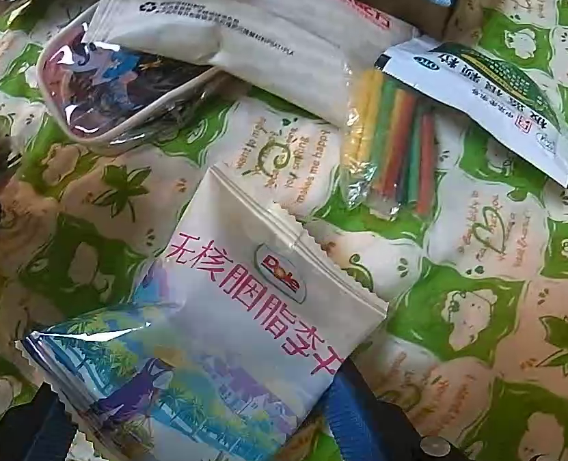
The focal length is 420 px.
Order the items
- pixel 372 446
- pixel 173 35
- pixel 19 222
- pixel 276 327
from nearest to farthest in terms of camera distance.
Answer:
1. pixel 372 446
2. pixel 276 327
3. pixel 173 35
4. pixel 19 222

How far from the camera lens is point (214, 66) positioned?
0.472 ft

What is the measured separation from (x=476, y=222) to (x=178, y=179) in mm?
119

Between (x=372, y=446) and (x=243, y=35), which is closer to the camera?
(x=372, y=446)

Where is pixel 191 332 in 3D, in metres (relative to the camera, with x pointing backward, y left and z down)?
(-0.099, 0.022, 0.025)

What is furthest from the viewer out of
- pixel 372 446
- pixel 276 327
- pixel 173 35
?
pixel 173 35

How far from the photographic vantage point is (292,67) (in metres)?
0.145

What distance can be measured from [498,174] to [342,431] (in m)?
0.122

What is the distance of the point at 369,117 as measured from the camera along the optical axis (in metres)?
0.150

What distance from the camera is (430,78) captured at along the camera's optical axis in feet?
0.492

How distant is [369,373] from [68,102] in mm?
161

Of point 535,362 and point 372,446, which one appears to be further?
point 535,362

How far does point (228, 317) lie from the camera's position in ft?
0.340

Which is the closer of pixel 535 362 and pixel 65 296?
pixel 535 362

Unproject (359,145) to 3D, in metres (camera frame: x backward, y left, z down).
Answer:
(-0.147, -0.027, -0.030)

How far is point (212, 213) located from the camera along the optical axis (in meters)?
0.116

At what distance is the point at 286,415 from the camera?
0.104 metres

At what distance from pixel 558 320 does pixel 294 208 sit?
0.107m

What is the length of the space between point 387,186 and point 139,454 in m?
0.116

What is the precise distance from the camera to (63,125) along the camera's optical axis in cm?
15.9

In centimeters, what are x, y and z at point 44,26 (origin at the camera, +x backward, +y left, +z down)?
(-20.0, 13.5, -12.4)

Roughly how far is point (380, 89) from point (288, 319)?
0.306ft

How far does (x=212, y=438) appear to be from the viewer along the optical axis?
0.094m
